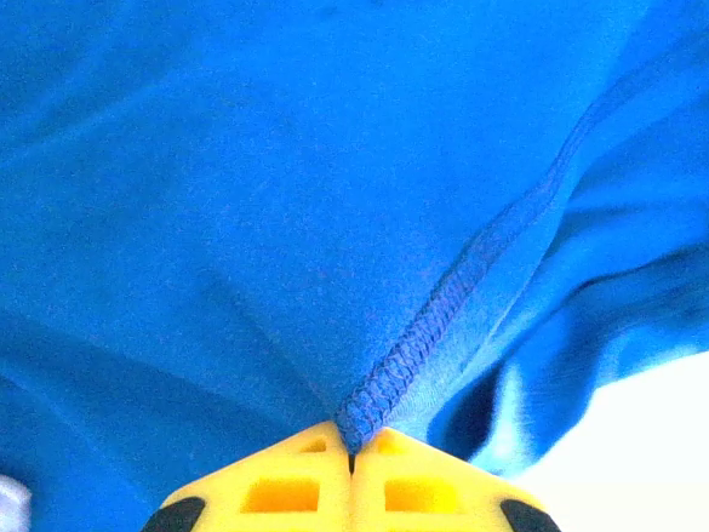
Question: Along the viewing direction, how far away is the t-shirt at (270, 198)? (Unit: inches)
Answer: about 5.3 inches

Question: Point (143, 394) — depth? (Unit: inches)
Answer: about 5.4 inches

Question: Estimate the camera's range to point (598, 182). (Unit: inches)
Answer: about 5.6 inches

